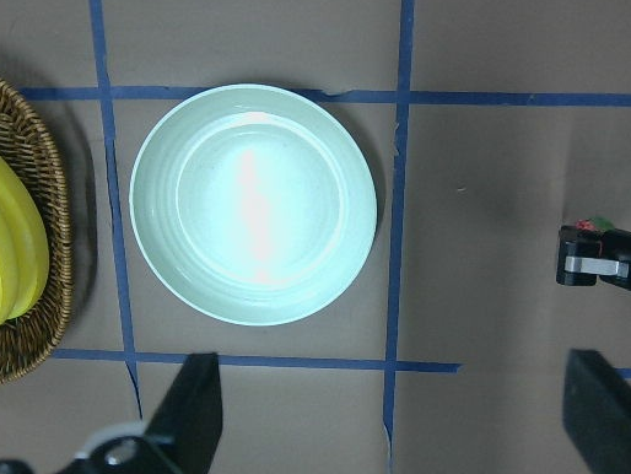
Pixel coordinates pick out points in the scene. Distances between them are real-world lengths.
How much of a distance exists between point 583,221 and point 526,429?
0.204 metres

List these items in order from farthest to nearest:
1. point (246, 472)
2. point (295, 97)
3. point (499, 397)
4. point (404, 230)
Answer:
point (246, 472)
point (499, 397)
point (404, 230)
point (295, 97)

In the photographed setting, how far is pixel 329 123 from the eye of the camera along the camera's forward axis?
1.426 ft

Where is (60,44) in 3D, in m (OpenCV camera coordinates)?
(-0.199, -0.151, 0.460)

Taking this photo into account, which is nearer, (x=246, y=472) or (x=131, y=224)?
(x=131, y=224)

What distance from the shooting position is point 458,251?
477 mm

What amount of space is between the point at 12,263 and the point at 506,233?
1.269 ft

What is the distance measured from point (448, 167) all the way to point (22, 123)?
1.104 ft

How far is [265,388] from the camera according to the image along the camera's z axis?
534mm

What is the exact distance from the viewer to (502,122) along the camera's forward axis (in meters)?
0.443

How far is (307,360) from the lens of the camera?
52.2cm

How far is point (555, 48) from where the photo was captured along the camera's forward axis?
0.423 metres

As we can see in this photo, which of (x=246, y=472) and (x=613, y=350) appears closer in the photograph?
(x=613, y=350)

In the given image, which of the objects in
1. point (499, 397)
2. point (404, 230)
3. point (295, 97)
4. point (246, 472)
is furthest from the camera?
point (246, 472)

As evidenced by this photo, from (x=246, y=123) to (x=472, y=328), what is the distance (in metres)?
0.259

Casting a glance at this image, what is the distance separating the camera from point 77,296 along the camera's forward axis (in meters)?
0.524

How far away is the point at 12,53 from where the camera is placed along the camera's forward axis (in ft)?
1.527

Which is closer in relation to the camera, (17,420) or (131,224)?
(131,224)

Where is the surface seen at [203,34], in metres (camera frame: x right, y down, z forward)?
(-0.086, -0.156, 0.446)

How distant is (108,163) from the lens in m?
0.485

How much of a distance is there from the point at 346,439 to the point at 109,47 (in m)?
0.398

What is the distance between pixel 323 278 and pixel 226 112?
0.509ft

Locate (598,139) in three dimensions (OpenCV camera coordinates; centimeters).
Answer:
(22.3, -7.7, 43.9)
